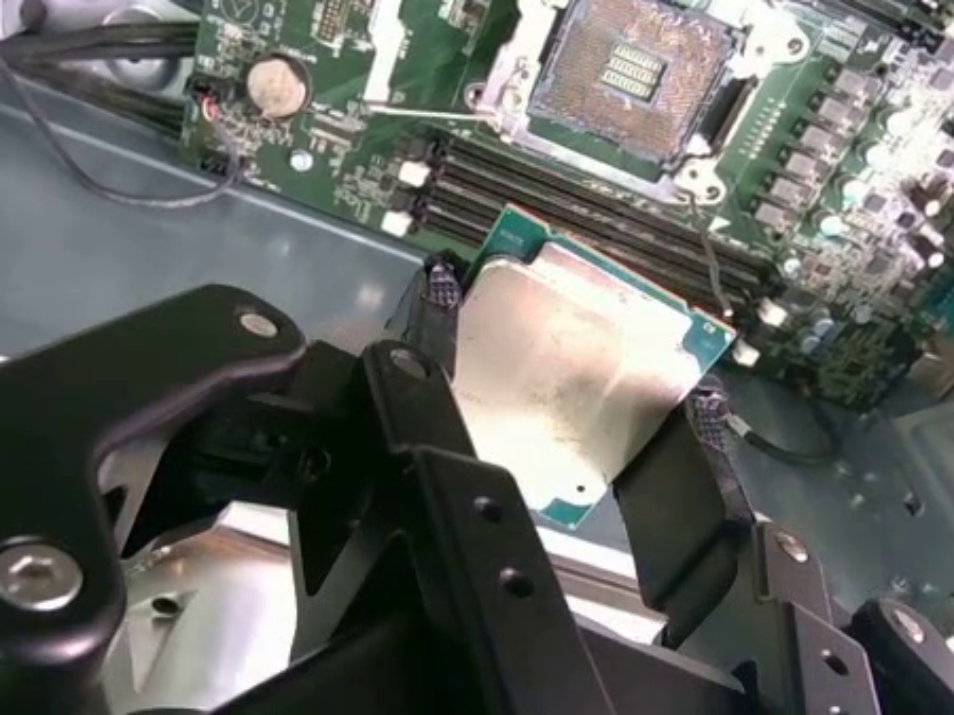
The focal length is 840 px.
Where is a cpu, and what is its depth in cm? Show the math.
Pixel: (552, 359)
Edges: (458, 316), (655, 434)
Size in the image = sqrt((655 - 458)^2 + (434 - 316)^2) = 230 px
Real size: about 4.2 cm
Distance = focal length * real size / size in the image = 840 * 4.2 / 230 = 15.3 cm
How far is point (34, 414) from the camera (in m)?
0.077
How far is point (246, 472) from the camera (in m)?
0.107
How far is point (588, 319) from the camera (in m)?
0.147
